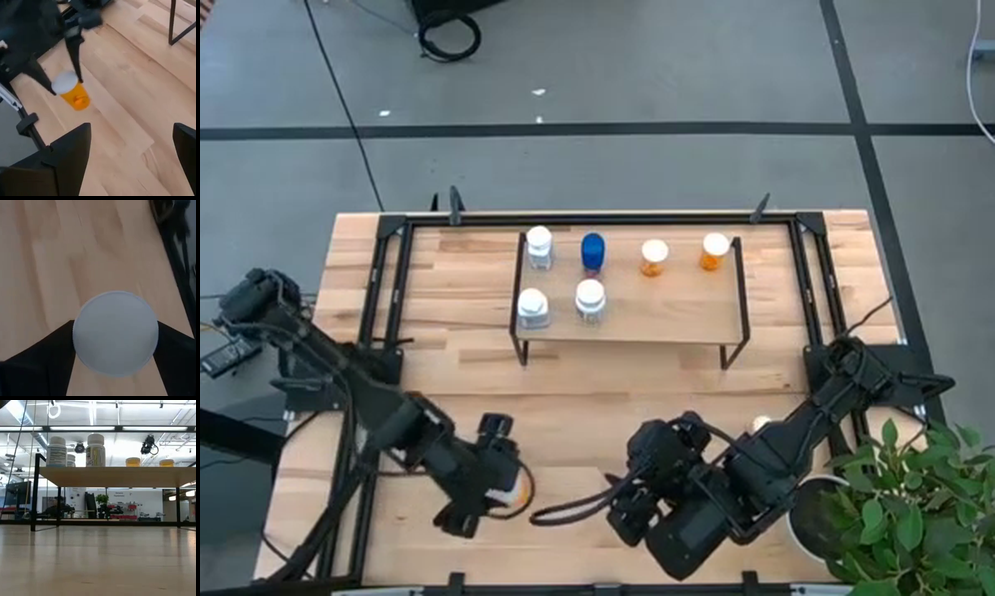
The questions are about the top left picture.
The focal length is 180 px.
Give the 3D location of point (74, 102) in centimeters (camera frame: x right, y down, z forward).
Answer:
(-4.2, 0.8, 33.0)

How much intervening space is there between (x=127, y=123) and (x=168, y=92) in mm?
114

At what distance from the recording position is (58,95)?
1.580ft

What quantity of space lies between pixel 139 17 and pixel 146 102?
10.36 inches

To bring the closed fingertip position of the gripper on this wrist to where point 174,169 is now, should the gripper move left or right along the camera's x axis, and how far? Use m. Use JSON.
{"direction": "right", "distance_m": 0.123}

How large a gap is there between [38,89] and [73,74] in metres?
0.244

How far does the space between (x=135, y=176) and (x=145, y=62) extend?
0.866 ft

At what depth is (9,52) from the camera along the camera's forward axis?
0.259 m

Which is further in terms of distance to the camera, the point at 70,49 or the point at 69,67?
the point at 69,67

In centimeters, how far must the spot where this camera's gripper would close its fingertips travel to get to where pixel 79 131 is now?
3.5

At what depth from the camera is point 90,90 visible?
0.454 m

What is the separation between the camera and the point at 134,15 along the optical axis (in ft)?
1.666

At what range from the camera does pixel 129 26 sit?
1.628ft

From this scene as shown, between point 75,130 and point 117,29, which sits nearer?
point 75,130

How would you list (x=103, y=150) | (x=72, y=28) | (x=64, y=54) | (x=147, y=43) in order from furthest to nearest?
(x=64, y=54) → (x=147, y=43) → (x=103, y=150) → (x=72, y=28)

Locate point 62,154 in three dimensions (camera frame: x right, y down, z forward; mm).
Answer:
(-13, 21, 68)

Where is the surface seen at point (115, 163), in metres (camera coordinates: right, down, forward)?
(0.036, 0.135, 0.363)

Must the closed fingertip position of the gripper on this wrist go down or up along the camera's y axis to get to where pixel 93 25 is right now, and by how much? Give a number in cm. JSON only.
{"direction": "up", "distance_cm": 11.9}

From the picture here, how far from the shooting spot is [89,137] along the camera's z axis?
10.1 cm

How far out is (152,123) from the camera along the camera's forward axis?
1.210ft

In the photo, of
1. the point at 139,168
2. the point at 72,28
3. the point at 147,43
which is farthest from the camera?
the point at 147,43

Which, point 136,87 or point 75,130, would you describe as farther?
point 136,87

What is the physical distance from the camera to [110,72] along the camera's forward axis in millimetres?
456

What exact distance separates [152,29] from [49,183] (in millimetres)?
489

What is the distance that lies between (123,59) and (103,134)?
201mm

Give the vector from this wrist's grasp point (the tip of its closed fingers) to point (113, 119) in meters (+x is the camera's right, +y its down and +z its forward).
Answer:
(0.014, 0.030, 0.295)

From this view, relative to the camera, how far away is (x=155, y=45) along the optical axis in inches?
17.43
